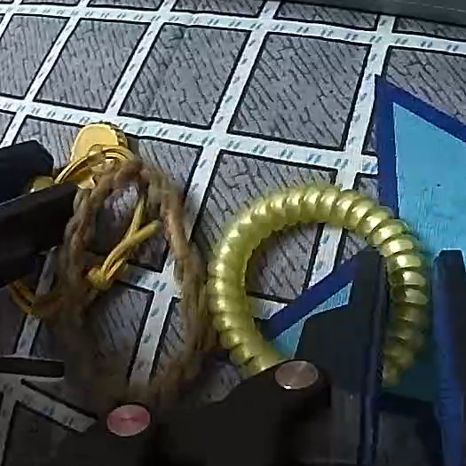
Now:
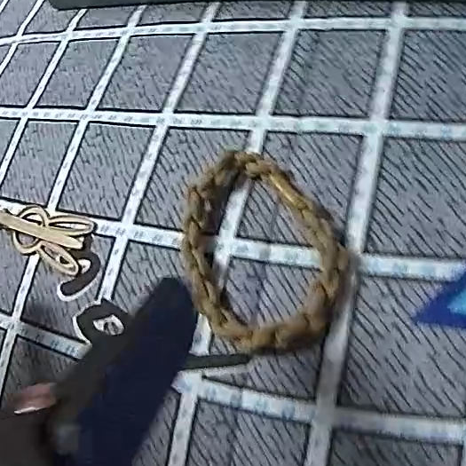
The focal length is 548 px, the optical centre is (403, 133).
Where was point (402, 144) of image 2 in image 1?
[238, 161]
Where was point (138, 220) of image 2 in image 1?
out of view
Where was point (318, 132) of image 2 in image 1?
[158, 139]
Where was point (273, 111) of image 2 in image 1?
[121, 110]
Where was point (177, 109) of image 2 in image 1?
[37, 98]
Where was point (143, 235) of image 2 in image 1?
out of view
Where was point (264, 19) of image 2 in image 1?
[136, 8]
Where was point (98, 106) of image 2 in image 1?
out of view
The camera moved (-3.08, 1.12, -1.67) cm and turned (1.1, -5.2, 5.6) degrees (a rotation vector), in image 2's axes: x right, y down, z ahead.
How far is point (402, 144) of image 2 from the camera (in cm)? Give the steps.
Same point in image 1: (238, 161)
Lens distortion: too large to triangulate
Estimated depth ≈ 16.7 cm
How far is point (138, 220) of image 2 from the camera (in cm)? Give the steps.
Same point in image 1: out of view, so can't triangulate
Estimated depth ≈ 16.5 cm
